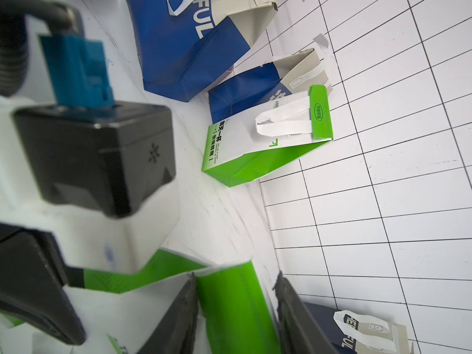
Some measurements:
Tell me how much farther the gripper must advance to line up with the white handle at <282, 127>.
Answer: 11.3 inches
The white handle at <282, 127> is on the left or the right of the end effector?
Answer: right
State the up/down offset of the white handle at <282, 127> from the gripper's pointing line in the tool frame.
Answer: up by 0.2 inches
